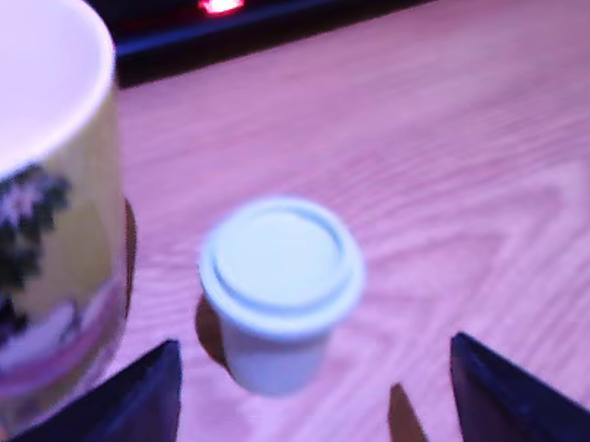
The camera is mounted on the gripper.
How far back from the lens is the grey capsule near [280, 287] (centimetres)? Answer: 13.9
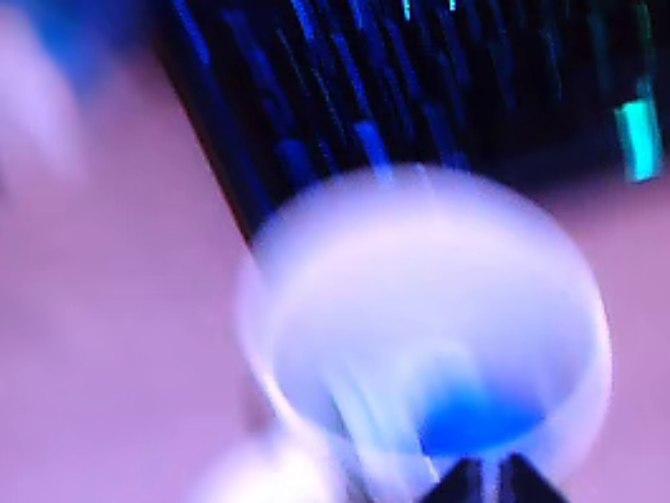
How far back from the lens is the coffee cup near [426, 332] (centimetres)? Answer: 30.4
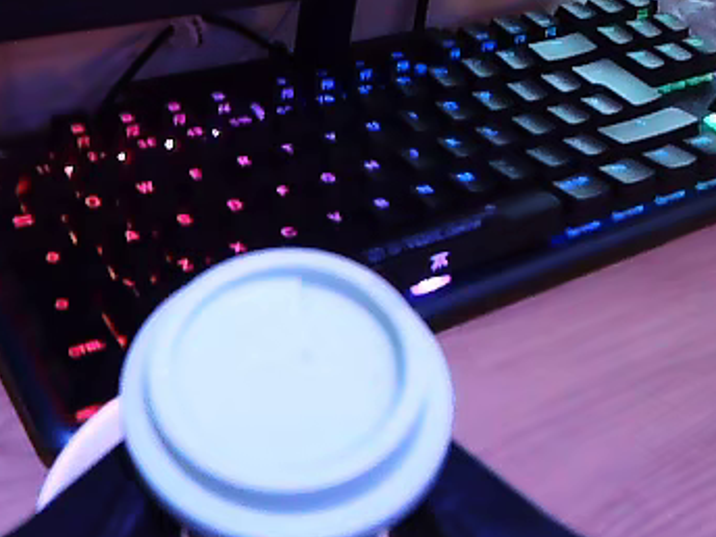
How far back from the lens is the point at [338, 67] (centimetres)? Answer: 38.4
